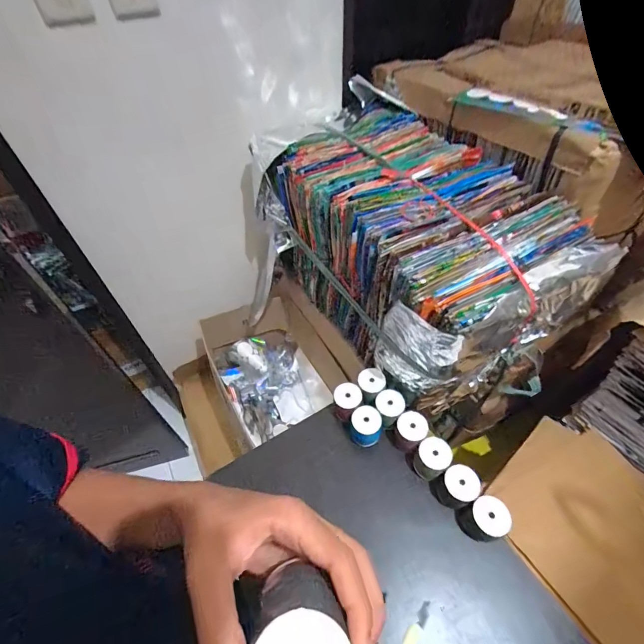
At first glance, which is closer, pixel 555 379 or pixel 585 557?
pixel 585 557

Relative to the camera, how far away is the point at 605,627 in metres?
0.58

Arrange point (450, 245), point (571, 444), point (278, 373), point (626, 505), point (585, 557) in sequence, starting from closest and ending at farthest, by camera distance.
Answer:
point (450, 245)
point (585, 557)
point (626, 505)
point (571, 444)
point (278, 373)

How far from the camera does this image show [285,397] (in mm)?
1049

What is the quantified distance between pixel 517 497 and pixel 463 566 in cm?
24.9

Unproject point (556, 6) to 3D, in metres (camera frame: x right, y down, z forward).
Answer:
(0.572, -0.770, 0.841)

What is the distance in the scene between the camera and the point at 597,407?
0.85 metres

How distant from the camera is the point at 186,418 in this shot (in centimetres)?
154.1

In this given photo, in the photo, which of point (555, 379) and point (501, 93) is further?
point (555, 379)

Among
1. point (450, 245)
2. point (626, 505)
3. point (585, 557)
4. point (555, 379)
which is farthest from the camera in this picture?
point (555, 379)

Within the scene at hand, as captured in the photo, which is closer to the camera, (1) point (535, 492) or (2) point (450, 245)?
(2) point (450, 245)

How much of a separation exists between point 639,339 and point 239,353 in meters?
1.03

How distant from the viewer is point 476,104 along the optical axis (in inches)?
27.56

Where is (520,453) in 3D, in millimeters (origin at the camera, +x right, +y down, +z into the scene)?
(458, 302, 795)

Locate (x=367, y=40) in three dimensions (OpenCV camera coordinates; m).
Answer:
(0.114, -0.703, 0.860)

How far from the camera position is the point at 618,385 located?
31.14 inches

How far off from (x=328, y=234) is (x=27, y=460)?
572mm

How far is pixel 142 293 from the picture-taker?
1.00 m

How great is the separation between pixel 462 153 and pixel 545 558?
0.81 metres

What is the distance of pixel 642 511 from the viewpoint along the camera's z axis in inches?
28.29

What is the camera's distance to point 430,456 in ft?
1.98

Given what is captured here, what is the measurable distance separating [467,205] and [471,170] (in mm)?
100

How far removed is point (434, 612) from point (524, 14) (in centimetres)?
141.5
